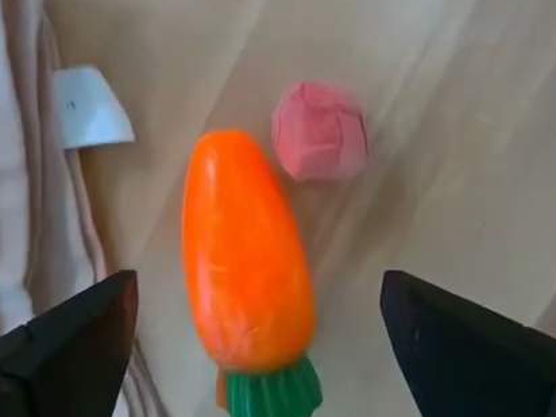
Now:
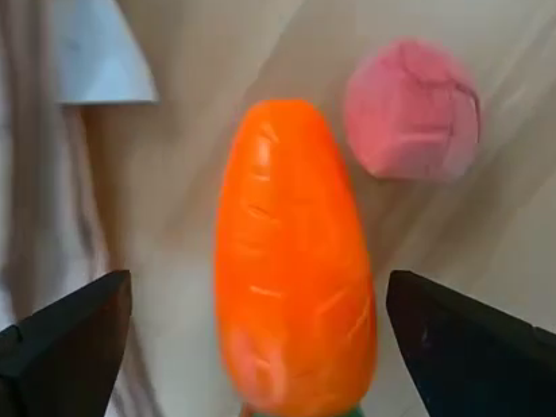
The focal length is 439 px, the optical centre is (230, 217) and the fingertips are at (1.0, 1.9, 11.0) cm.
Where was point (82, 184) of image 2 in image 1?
[83, 206]
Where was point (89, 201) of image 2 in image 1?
[89, 219]
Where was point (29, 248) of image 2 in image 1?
[44, 261]
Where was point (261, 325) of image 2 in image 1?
[222, 302]
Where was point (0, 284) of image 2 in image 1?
[24, 289]
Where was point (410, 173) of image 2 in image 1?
[318, 174]
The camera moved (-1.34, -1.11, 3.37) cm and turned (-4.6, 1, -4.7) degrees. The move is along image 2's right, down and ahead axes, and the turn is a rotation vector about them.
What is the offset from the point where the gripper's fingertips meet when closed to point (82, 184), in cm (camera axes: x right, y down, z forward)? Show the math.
Same point in image 1: (83, 206)
Lens distortion: small
Corrected for the turn = (83, 206) rotated by (4.6, -1, 4.7) degrees = (76, 158)
Parallax in y = 158 − 184 = -26 px
Pixels from centre = 158 − 217 = -59 px
Depth = (focal length × move down − pixels from centre × move ahead) ÷ parallax = (439 × (-1.11) − (-59) × 3.37) ÷ (-26) = (-487.29 − (-198.83)) ÷ (-26) = -288.46 ÷ (-26) = 11.1 cm
Right of the camera = (x − centre x) × depth ÷ focal length = (82 − 230) × 11.1 ÷ 439 = -3.7 cm
Down from the camera = (y − centre y) × depth ÷ focal length = (184 − 217) × 11.1 ÷ 439 = -0.8 cm
From the fingertips = (right, down, depth) − fingertips = (-3.7, -0.8, 11.1) − (1.0, 1.9, 11.0) = (-4.7, -2.7, 0.1) cm
Between the fingers? no
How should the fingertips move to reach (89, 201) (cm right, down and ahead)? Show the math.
Same point in image 1: (89, 219)
Lens distortion: small
Corrected for the turn = (89, 219) rotated by (4.6, -1, 4.7) degrees = (82, 172)
Parallax in y = 172 − 201 = -29 px
Pixels from centre = 172 − 217 = -45 px
Depth = (focal length × move down − pixels from centre × move ahead) ÷ parallax = (439 × (-1.11) − (-45) × 3.37) ÷ (-29) = (-487.29 − (-151.65)) ÷ (-29) = -335.64 ÷ (-29) = 11.6 cm
Right of the camera = (x − centre x) × depth ÷ focal length = (89 − 230) × 11.6 ÷ 439 = -3.7 cm
Down from the camera = (y − centre y) × depth ÷ focal length = (201 − 217) × 11.6 ÷ 439 = -0.4 cm
From the fingertips = (right, down, depth) − fingertips = (-3.7, -0.4, 11.6) − (1.0, 1.9, 11.0) = (-4.7, -2.3, 0.6) cm
Between the fingers? no
